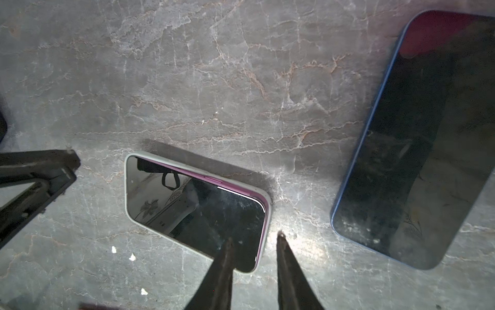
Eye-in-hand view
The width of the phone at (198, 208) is 7.6 centimeters.
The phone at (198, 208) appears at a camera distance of 16.0 centimeters.
